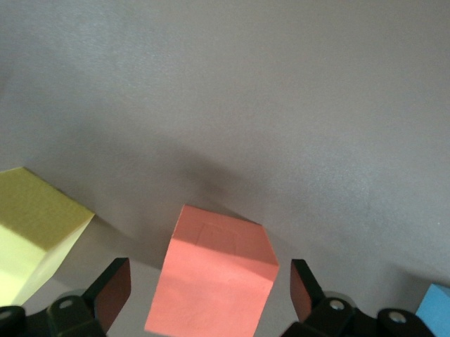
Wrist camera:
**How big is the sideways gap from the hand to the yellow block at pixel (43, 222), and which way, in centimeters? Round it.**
10 centimeters left.

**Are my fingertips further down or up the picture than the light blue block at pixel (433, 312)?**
Up.

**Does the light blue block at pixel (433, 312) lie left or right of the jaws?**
Right.

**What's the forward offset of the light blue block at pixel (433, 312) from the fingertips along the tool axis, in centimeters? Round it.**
~5 centimeters.

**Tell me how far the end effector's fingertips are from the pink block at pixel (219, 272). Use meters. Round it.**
~0.02 meters.

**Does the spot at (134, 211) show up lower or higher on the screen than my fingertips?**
Higher.

